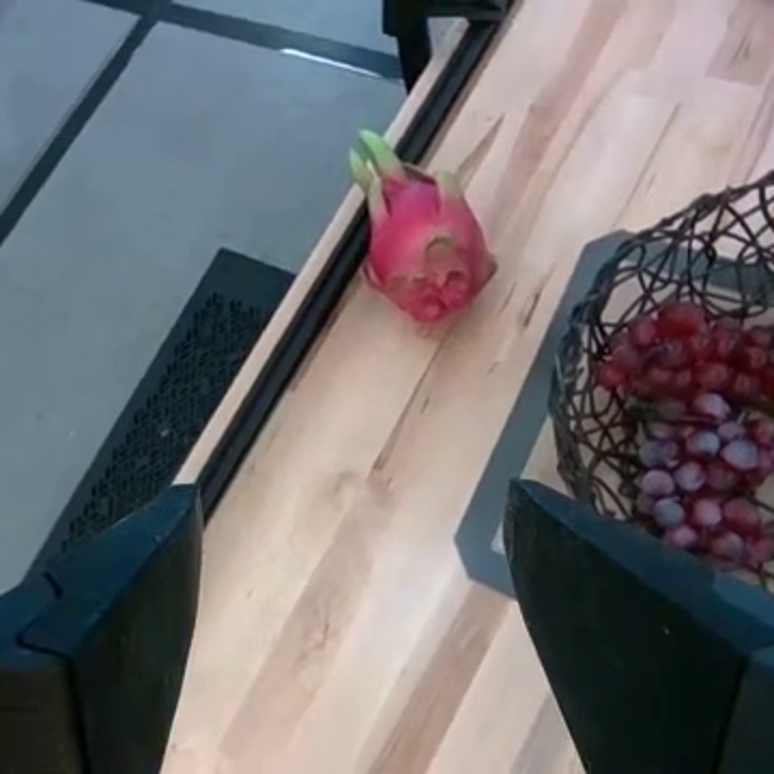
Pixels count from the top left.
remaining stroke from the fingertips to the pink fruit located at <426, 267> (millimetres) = 408
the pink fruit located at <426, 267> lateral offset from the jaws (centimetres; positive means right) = 9
